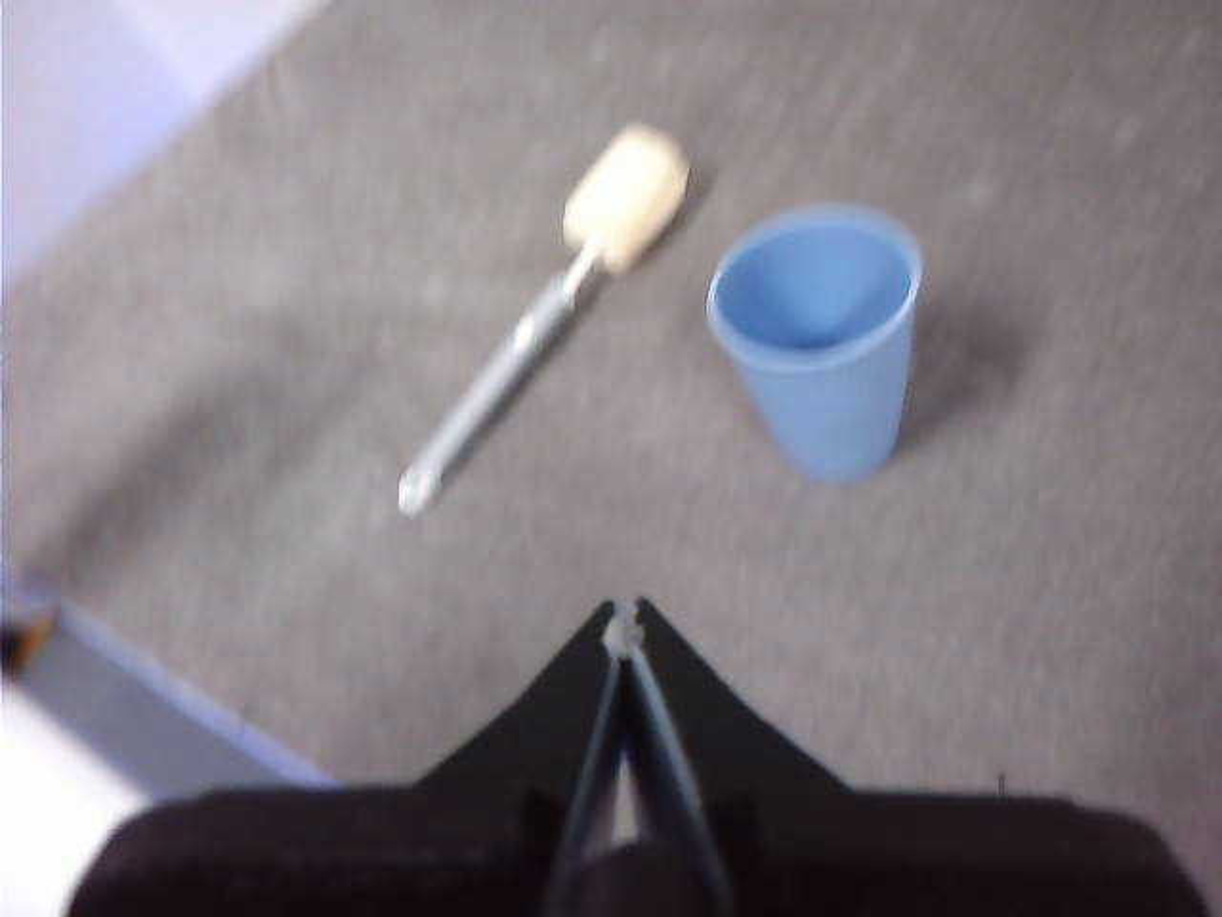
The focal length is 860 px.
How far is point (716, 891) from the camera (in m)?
0.072
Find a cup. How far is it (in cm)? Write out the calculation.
Pixel: (812, 297)
Opposite edges: (790, 461), (825, 207)
Span in pixels = sqrt((825 - 790)**2 + (461 - 207)**2) = 256 px
Actual span ~ 11.4 cm
Distance from the camera = focal length * actual span / span in pixels = 860 * 11.4 / 256 = 38.3 cm
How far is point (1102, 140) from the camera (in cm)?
47.4
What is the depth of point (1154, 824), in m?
0.297
